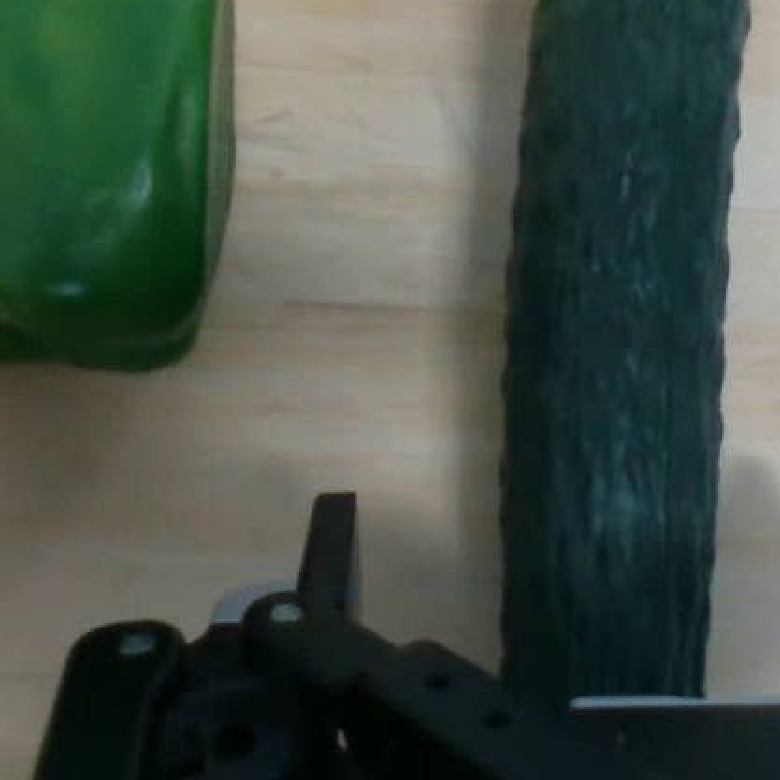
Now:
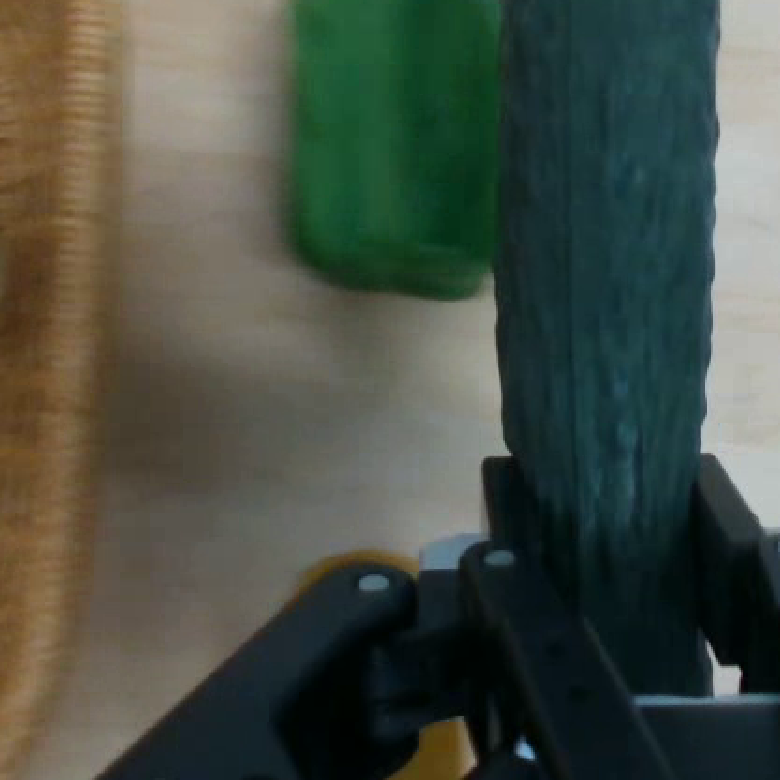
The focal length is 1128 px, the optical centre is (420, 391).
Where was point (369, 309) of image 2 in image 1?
[12, 370]
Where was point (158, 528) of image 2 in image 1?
out of view
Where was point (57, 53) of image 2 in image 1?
out of view
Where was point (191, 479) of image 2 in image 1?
out of view
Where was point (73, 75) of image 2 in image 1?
out of view
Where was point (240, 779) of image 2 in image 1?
on the gripper
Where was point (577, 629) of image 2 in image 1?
on the gripper
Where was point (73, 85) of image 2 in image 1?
out of view
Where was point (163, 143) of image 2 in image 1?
out of view
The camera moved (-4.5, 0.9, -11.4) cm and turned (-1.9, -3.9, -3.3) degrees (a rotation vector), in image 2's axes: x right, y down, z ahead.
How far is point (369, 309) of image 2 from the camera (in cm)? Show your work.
In image 1: (12, 370)
Lens distortion: small
With the camera's turn undone = (12, 370) rotated by (1.9, 3.9, 3.3) degrees = (99, 313)
Disparity in x = 99 - 369 = -270 px
Pixels from centre = 99 - 420 = -321 px
Depth = (focal length * move right - pixels from centre * move ahead) / disparity = (1128 * (-4.5) - (-321) * (-11.4)) / (-270) = (-5076 - 3659.4) / (-270) = -8735.4 / (-270) = 32.4 cm
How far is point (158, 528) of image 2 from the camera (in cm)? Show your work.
In image 1: out of view, so can't triangulate
Depth: about 31.5 cm
